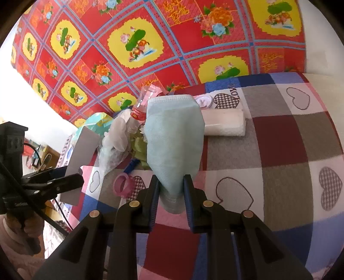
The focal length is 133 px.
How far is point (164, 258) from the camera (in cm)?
12.4
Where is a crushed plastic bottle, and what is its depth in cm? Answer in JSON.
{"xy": [141, 107], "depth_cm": 22.1}
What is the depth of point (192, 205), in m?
0.077
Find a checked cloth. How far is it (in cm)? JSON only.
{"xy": [279, 151], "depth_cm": 12.8}
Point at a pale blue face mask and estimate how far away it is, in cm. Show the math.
Pixel: (174, 137)
Edges: (147, 156), (202, 152)
Size in the image = √((202 - 147)² + (156 - 152)²) = 55 px
True size ≈ 5.2 cm
Depth = focal length · true size / size in the image = 133 · 5.2 / 55 = 12.6 cm
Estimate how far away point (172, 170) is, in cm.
11.0
